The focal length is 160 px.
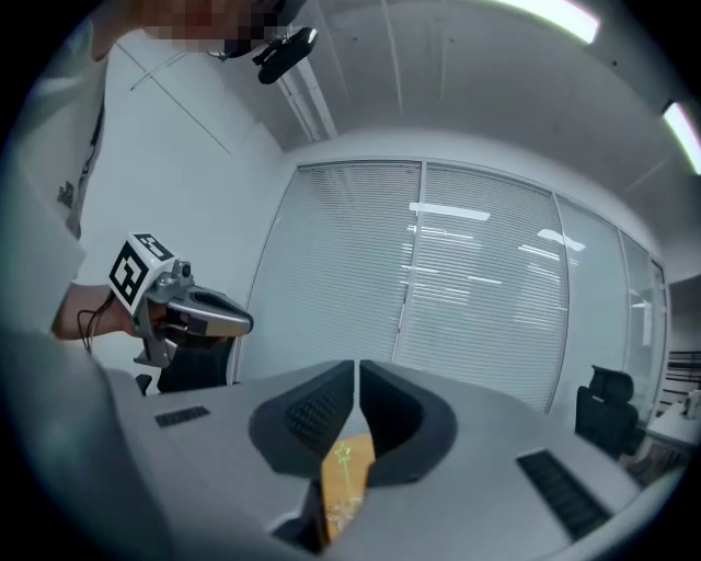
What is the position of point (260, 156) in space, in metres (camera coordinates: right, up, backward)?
(-0.812, 1.081, -1.137)

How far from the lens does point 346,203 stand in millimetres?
1069

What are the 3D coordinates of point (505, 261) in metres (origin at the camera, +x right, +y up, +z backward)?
(0.868, 0.103, -0.740)

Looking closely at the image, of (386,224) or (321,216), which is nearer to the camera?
(386,224)

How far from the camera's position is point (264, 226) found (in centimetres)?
119.1

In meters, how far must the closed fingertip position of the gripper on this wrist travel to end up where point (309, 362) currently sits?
0.951

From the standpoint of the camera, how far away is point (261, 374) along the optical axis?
0.961 m

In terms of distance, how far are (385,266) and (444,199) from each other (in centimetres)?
58.6

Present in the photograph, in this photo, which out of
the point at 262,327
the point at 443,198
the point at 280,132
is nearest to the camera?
the point at 443,198

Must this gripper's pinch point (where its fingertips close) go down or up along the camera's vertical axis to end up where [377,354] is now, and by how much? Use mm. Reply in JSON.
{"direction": "down", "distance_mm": 352}

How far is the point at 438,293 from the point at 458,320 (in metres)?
0.179

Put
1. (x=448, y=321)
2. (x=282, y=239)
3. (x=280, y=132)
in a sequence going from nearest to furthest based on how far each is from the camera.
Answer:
(x=448, y=321), (x=282, y=239), (x=280, y=132)

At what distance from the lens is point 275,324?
1.009 meters

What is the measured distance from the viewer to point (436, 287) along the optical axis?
0.830 m

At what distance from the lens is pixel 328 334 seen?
3.018 feet

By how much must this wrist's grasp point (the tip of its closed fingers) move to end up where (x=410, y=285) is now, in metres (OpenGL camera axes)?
(0.316, 0.021, -0.757)

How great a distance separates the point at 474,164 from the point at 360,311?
1277 millimetres

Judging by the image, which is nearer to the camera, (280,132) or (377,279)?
(377,279)

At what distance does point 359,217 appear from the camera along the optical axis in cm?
102.3

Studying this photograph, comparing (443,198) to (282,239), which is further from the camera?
(282,239)

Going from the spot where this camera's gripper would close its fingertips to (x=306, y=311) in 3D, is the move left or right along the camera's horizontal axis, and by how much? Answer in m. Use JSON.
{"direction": "left", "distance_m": 0.278}

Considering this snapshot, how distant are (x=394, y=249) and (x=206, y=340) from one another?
913mm

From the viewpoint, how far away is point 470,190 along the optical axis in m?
0.877

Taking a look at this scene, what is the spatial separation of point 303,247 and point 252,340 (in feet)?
2.476

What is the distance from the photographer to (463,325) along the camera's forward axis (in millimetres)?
753

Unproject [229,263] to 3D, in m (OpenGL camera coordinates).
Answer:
(-0.915, 0.118, -1.057)

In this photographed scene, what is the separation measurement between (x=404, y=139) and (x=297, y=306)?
4.916 feet
